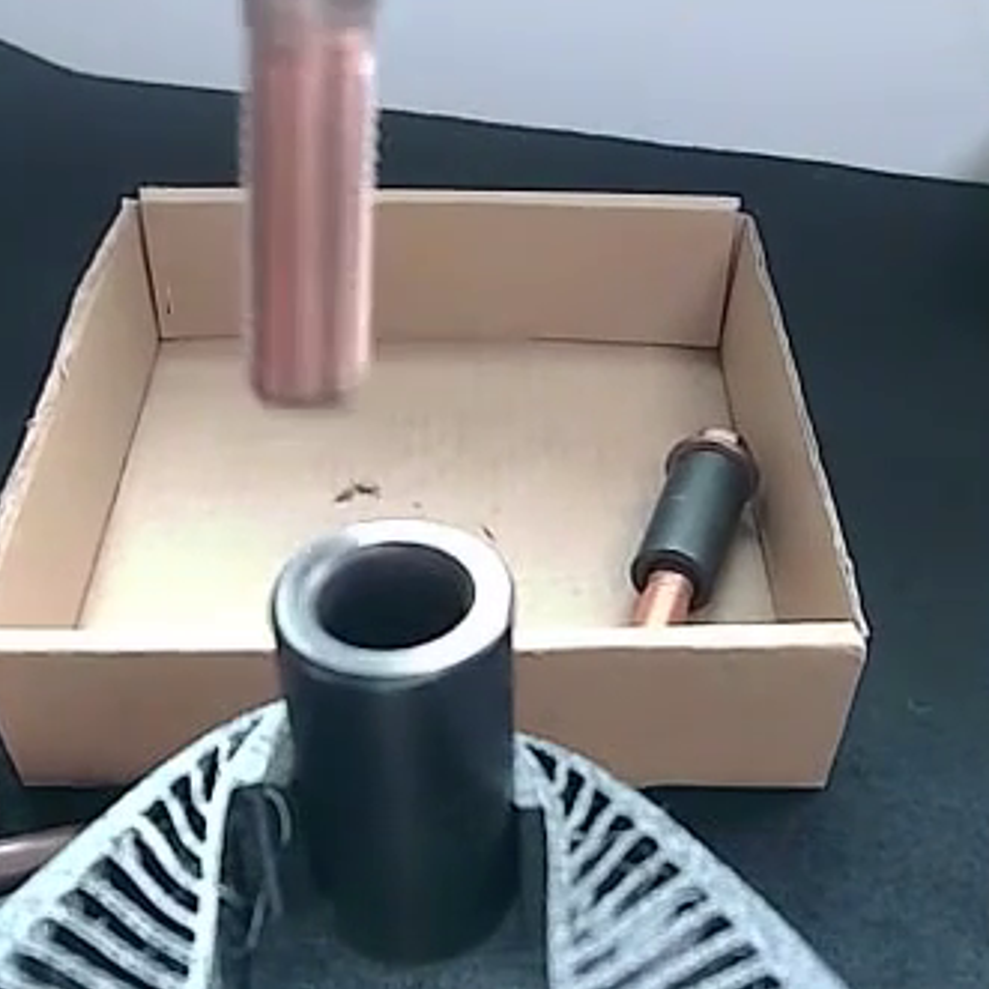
### The sleeve at (x=395, y=853) width?
Approx. 0.019m

### Need depth of the sleeve at (x=395, y=853) from the camera.
Approx. 0.115m

